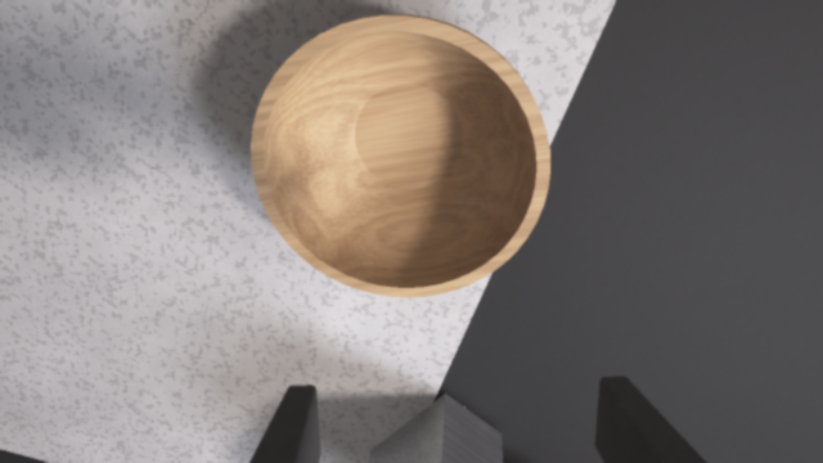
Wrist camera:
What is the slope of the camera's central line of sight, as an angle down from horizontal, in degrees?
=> 61°
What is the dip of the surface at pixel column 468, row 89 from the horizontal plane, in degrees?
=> 38°
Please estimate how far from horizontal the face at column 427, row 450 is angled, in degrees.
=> 90°
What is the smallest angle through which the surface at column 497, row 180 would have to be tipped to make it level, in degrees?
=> 47°
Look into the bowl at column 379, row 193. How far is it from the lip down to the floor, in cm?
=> 3.4 cm
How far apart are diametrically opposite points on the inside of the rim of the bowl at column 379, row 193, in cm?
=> 8.6 cm
